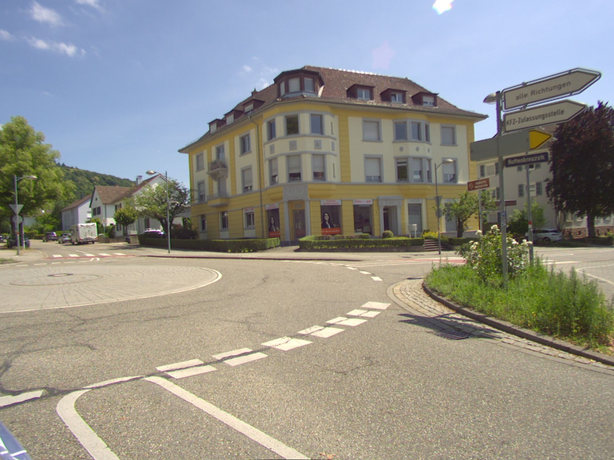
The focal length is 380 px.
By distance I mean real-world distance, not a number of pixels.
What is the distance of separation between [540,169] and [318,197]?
1128 inches

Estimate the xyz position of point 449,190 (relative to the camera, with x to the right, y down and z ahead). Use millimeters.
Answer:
(12863, -3518, 35290)

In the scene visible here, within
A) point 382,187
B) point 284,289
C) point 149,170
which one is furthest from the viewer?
point 382,187

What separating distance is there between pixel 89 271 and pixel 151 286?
18.0 ft

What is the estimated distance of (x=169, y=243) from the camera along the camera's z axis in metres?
32.9

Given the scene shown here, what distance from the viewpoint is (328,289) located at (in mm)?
9527

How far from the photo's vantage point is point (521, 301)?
21.1 feet

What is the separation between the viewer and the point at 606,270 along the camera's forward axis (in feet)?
40.4

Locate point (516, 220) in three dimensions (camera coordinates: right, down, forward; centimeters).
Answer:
(2086, -90, 3908)

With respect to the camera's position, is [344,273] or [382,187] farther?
[382,187]

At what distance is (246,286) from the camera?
10.5 m

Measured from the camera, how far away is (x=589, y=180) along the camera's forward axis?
37.9 meters

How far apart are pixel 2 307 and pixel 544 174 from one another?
48609mm

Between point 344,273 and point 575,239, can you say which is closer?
point 344,273

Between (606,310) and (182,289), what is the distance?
28.8 feet

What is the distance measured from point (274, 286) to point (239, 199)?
83.6 feet

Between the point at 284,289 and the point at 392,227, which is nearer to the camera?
the point at 284,289

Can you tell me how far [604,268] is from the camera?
12762 mm

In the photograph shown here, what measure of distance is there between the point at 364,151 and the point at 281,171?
7.37 m

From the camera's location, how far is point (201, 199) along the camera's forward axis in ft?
137

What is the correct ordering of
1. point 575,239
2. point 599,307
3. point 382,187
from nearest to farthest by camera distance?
point 599,307
point 382,187
point 575,239

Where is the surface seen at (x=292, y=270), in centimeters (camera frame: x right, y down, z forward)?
(-54, 147, 1408)

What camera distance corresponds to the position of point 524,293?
6.22m
